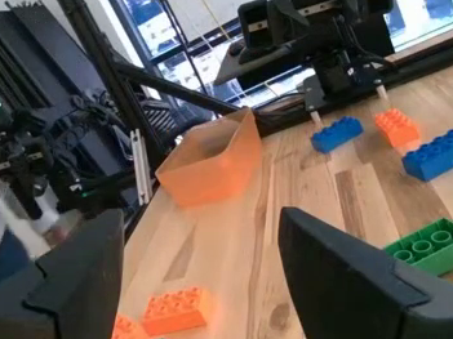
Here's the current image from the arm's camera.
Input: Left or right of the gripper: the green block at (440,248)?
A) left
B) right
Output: B)
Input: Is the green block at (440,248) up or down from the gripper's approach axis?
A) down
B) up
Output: A)
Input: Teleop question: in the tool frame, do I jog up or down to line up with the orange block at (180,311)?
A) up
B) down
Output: B)
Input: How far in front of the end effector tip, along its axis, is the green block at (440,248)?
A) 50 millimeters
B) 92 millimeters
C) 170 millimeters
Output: C)
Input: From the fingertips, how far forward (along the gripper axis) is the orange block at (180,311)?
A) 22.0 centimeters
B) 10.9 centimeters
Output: A)
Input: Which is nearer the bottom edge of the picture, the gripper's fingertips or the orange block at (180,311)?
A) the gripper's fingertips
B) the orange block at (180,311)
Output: B)
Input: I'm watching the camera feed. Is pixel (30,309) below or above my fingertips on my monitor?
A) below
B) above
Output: A)
